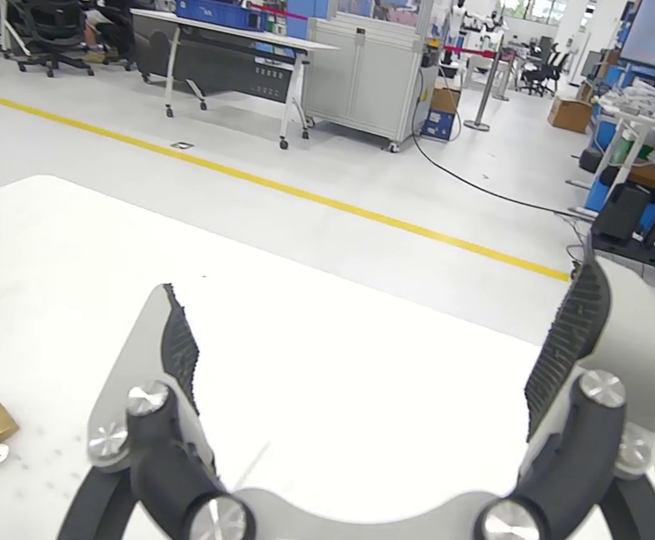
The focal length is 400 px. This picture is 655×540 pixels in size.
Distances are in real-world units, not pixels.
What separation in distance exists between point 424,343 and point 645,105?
9.211 feet

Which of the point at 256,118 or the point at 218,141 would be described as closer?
the point at 218,141

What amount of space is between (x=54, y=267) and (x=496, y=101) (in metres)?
6.11

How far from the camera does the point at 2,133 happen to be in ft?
8.37

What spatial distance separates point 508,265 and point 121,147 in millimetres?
2479

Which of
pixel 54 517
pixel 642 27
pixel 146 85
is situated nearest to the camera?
pixel 54 517

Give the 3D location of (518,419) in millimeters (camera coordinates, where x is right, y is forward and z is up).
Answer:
(203, 408, -159)

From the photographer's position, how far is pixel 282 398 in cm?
40.3

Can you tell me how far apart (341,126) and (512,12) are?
4162 millimetres

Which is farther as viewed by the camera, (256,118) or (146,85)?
(146,85)

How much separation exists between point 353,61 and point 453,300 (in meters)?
2.21

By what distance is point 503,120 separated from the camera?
4.60 m

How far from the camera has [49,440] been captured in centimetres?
34.3

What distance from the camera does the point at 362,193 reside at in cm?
246.1

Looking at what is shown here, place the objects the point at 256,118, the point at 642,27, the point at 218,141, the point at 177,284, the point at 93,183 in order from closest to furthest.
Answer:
the point at 177,284, the point at 642,27, the point at 93,183, the point at 218,141, the point at 256,118

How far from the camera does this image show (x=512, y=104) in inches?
212.24

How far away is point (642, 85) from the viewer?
98.10 inches

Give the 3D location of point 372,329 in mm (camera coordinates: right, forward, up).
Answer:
(58, 493, -73)

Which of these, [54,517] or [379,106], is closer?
[54,517]

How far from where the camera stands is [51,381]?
1.277 feet

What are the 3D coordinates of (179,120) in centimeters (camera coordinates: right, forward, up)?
(-116.7, 313.7, 119.0)

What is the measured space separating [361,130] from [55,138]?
2207 mm

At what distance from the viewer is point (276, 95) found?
9.635ft
